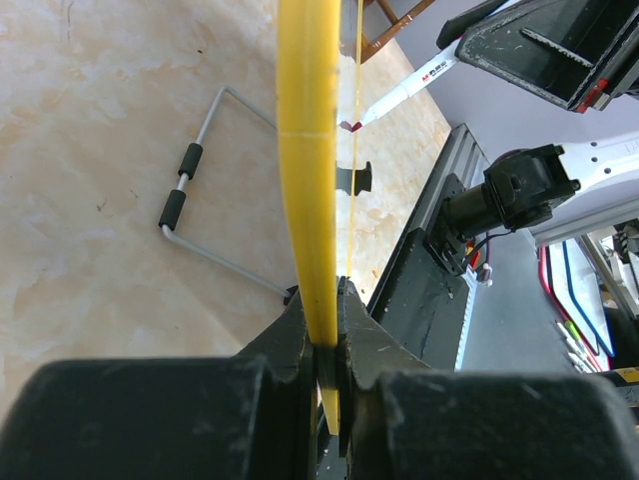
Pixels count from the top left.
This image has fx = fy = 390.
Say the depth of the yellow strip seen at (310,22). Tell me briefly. I'd estimate 5.0 cm.
